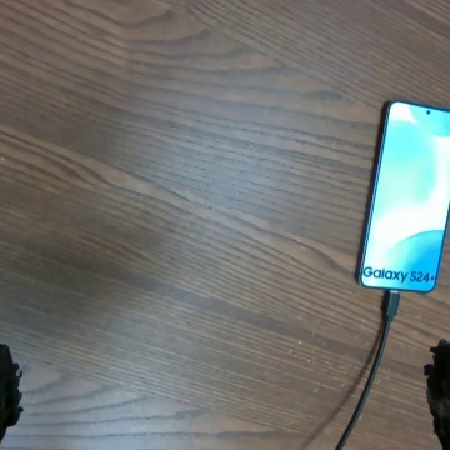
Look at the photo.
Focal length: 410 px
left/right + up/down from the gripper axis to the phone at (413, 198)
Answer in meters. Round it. right 0.17, down 0.06
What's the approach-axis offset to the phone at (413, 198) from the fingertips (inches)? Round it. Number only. 10
